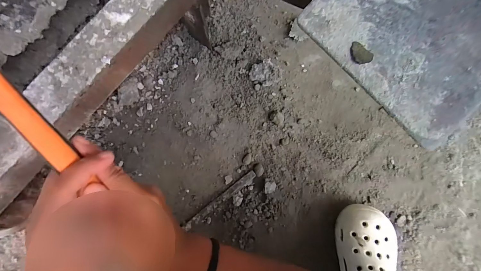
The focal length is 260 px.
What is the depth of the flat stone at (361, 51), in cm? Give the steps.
Opposite edges: (350, 54), (373, 54)
Actual size ≈ 1.8 cm
Apparent size = 373 − 350 = 23 px
Depth = focal length × actual size / apparent size = 260 × 1.8 / 23 = 20.3 cm
